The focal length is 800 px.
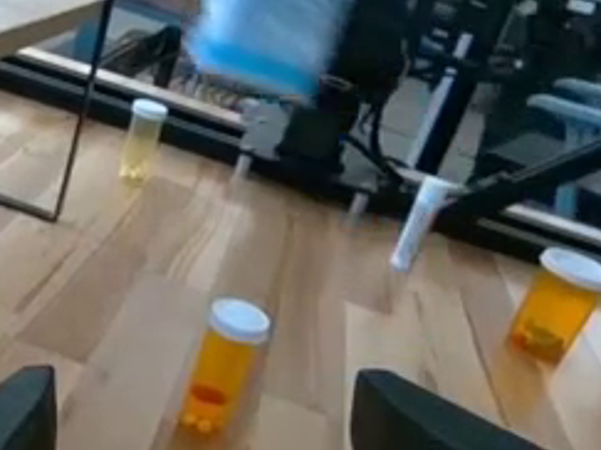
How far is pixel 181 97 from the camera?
0.81m

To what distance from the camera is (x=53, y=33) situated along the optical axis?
37.5 cm

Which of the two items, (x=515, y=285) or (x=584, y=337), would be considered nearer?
(x=584, y=337)

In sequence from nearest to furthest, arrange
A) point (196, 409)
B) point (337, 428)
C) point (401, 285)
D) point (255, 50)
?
1. point (255, 50)
2. point (196, 409)
3. point (337, 428)
4. point (401, 285)

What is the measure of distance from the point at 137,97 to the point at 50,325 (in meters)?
0.41

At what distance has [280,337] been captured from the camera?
0.48 meters

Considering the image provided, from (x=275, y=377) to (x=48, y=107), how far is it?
0.40 meters

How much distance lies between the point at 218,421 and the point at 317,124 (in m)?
0.41

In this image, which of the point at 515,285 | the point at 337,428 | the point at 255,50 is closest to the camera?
the point at 255,50

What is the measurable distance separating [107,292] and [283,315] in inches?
4.43

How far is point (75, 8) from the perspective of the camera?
39.9 centimetres

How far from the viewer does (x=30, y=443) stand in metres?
0.08

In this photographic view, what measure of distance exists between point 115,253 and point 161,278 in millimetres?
37

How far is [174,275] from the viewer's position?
500mm

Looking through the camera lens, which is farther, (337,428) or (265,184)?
(265,184)

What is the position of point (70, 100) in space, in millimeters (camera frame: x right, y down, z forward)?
(-213, -116, 724)

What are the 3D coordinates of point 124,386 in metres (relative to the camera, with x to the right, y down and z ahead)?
(-0.085, 0.078, 0.376)

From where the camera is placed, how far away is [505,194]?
73.7 cm

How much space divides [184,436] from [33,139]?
0.36 metres

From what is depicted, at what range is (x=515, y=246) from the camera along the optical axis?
2.470 feet

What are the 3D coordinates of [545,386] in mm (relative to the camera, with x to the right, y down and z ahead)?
(150, 103, 537)

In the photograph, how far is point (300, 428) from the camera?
15.72 inches

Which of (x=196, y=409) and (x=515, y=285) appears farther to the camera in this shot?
(x=515, y=285)
